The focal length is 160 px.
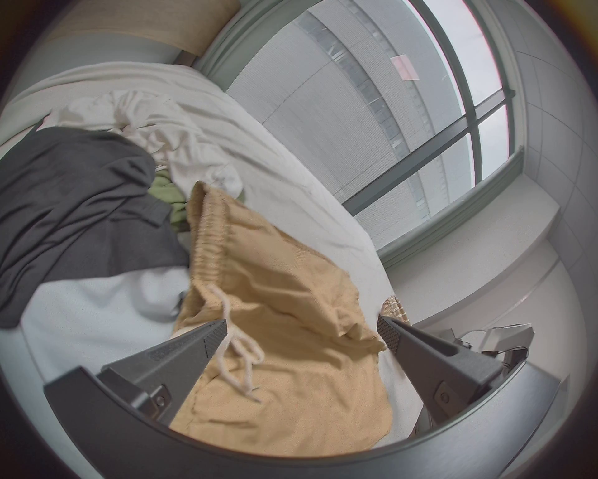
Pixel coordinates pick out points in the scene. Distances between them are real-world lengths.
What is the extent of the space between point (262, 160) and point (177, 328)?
50.1cm

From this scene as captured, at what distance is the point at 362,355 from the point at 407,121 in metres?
1.55

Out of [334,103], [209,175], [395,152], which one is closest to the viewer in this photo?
[209,175]

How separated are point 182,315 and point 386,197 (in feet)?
5.17

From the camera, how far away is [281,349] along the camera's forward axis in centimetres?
17.4

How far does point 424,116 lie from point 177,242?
1728 millimetres

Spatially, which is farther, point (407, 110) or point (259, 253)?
point (407, 110)

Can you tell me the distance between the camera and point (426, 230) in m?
1.51

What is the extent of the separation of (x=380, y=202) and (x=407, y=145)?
563 mm

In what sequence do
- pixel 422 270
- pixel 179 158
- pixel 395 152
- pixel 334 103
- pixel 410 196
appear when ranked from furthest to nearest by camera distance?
pixel 422 270, pixel 410 196, pixel 395 152, pixel 334 103, pixel 179 158

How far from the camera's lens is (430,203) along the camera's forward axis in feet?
4.62

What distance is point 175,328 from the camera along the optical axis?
11.1 cm

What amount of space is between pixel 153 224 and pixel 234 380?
0.17 m

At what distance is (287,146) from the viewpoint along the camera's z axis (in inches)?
41.47

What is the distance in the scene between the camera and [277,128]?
3.141ft

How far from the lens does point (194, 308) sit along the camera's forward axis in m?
0.12

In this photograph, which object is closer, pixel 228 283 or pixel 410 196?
pixel 228 283

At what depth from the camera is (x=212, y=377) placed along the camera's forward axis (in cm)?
10.6

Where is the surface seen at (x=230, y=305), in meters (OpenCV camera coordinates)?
(-0.061, 0.059, 0.132)

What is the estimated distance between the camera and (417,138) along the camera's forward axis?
105.1cm

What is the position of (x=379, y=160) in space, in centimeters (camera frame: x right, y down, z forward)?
(67.9, -66.8, 118.5)

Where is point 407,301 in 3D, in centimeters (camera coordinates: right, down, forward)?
(131.2, 73.7, 164.7)

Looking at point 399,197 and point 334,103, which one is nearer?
point 334,103
